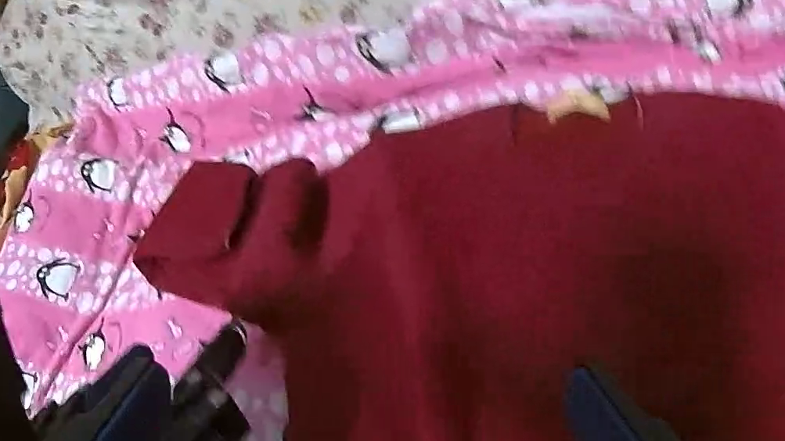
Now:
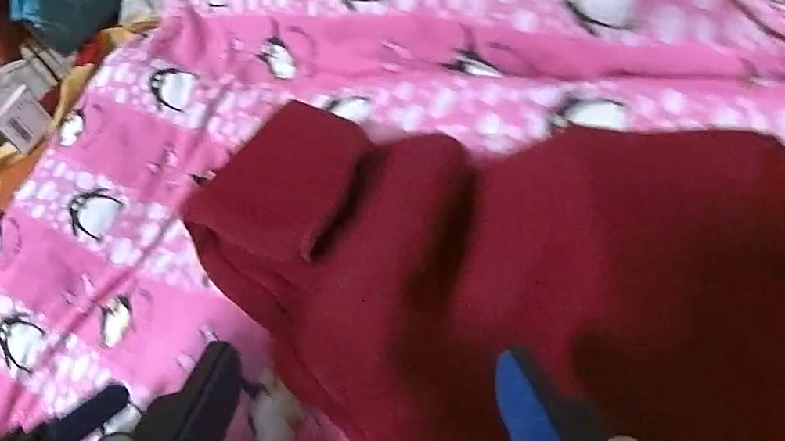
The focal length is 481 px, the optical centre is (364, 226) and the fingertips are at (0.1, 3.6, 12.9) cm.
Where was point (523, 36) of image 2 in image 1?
[343, 84]
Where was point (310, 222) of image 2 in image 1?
[225, 225]
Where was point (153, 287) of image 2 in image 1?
[118, 317]
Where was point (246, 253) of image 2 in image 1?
[184, 262]
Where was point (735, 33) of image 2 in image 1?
[483, 43]
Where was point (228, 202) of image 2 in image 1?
[166, 227]
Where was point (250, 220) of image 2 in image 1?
[184, 234]
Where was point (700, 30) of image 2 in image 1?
[458, 48]
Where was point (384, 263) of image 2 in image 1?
[275, 233]
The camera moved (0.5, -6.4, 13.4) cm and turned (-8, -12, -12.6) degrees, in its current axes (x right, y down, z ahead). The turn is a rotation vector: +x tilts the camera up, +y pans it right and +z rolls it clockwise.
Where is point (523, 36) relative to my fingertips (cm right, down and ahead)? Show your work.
Match in image 1: (343, 84)
Lens distortion: too large to triangulate
Depth by eye ~ 28.2 cm
Right of the camera ~ 10.3 cm
Down from the camera ~ -12.3 cm
Offset = (right, down, depth) - fingertips = (10.3, -12.3, 28.2) - (0.1, 3.6, 12.9) = (10.2, -15.9, 15.3) cm
If I closed now, would that point be between the fingertips? no
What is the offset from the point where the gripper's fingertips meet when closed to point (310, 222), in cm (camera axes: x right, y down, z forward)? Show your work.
Match in image 1: (225, 225)
Lens distortion: small
Corrected for the turn = (225, 225) rotated by (8, 12, 12.6) degrees = (338, 140)
Disparity in y = 140 - 222 = -82 px
Pixels from centre = 140 - 226 = -86 px
Depth = (focal length * move down - pixels from centre * move ahead) / disparity = (481 * (-6.4) - (-86) * 13.4) / (-82) = (-3078.4 - (-1152.4)) / (-82) = -1926 / (-82) = 23.5 cm
Right of the camera = (x - centre x) * depth / focal length = (310 - 364) * 23.5 / 481 = -2.6 cm
Down from the camera = (y - centre y) * depth / focal length = (222 - 226) * 23.5 / 481 = -0.2 cm
Offset = (right, down, depth) - fingertips = (-2.6, -0.2, 23.5) - (0.1, 3.6, 12.9) = (-2.7, -3.8, 10.6) cm
If I closed now, would that point be between the fingertips? no
